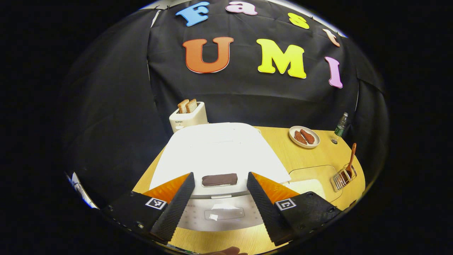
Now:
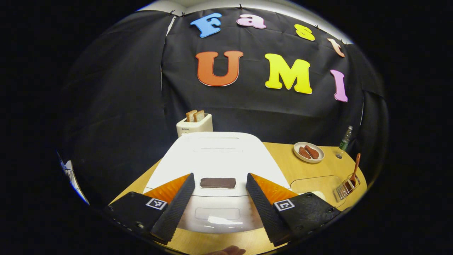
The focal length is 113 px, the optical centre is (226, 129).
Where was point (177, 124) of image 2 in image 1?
[170, 117]
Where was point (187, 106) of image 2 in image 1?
[178, 96]
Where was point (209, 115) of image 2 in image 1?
[202, 103]
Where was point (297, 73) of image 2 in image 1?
[290, 57]
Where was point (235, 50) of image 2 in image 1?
[225, 36]
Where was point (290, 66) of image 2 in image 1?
[283, 51]
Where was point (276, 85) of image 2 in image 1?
[270, 70]
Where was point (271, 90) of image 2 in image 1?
[264, 75]
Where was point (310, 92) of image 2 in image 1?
[304, 76]
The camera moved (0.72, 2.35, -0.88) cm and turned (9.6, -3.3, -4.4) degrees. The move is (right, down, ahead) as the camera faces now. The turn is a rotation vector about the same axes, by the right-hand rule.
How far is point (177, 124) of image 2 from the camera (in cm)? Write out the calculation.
In image 1: (170, 117)
Lens distortion: too large to triangulate
Depth by eye ≈ 46.0 cm
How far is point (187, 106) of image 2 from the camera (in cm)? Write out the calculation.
In image 1: (178, 96)
Lens distortion: too large to triangulate
Depth by eye ≈ 71.3 cm
